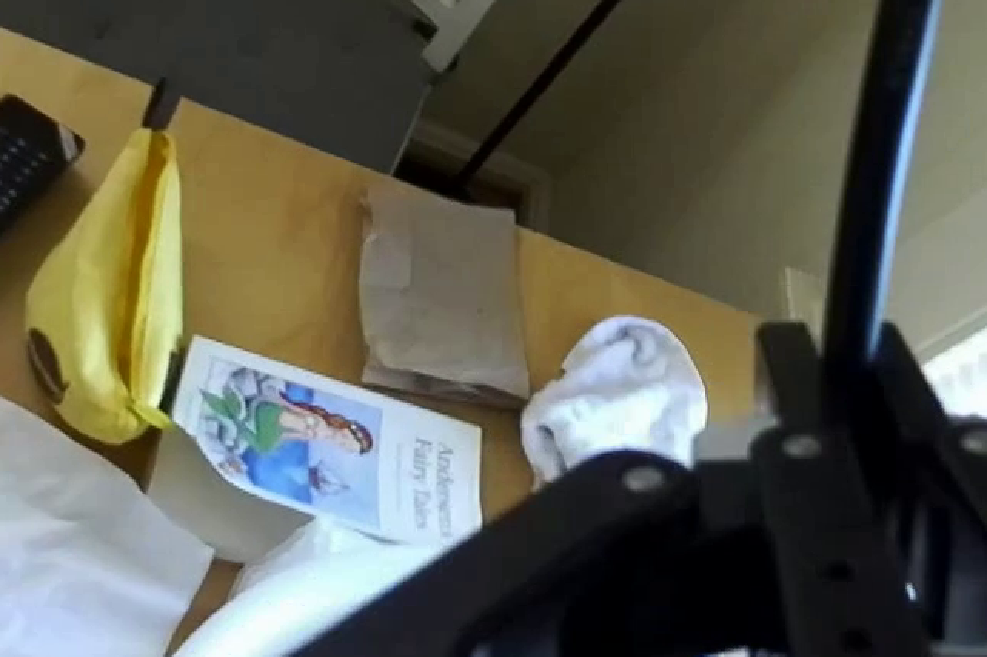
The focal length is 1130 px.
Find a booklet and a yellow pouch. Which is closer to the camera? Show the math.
Booklet: pixel (348, 454), depth ≈ 69.5 cm
Yellow pouch: pixel (102, 305), depth ≈ 63.0 cm
Compare the depths: 63.0 < 69.5
Closer to the camera: yellow pouch
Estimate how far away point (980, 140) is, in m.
1.10
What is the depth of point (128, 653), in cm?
60.0
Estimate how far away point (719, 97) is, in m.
1.59
